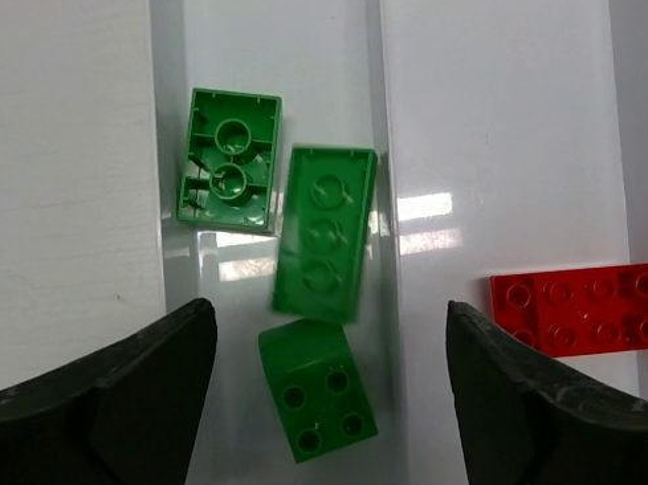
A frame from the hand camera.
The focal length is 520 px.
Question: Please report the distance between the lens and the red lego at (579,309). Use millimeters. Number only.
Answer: 183

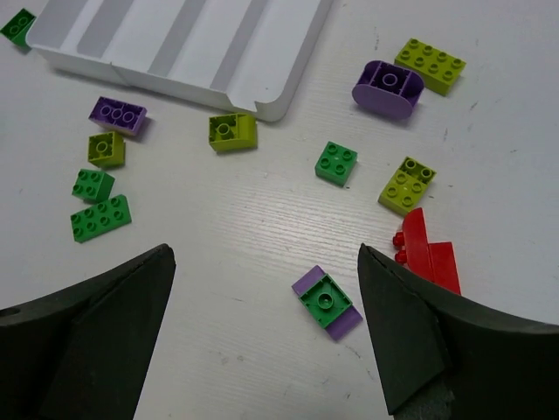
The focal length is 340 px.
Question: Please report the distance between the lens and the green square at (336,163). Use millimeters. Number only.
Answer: 333

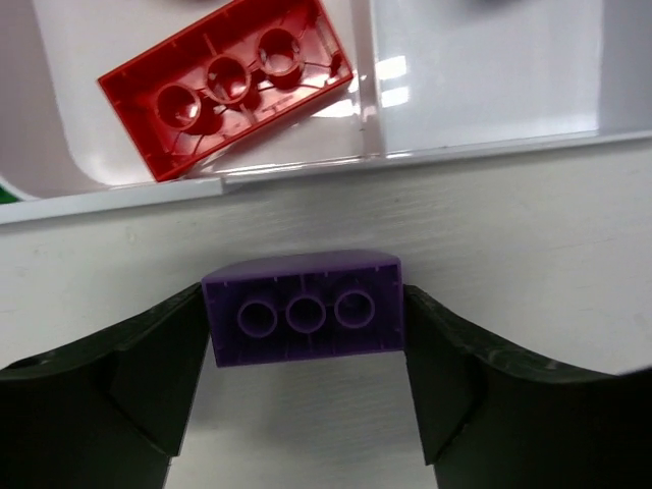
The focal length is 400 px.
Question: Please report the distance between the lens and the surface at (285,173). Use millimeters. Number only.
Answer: 106

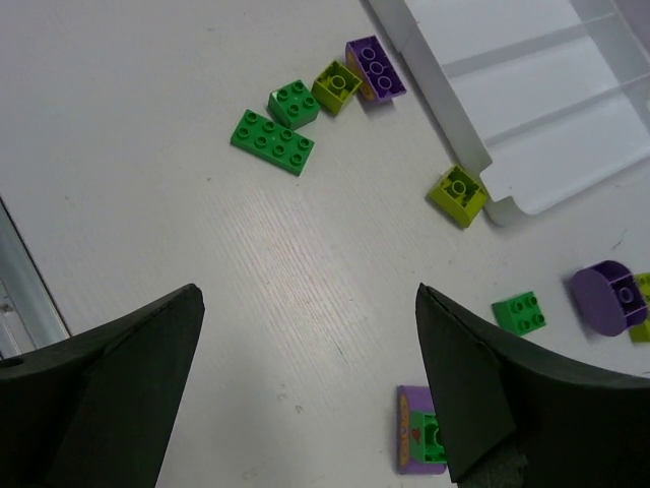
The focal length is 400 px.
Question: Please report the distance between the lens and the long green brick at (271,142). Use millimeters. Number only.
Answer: 331

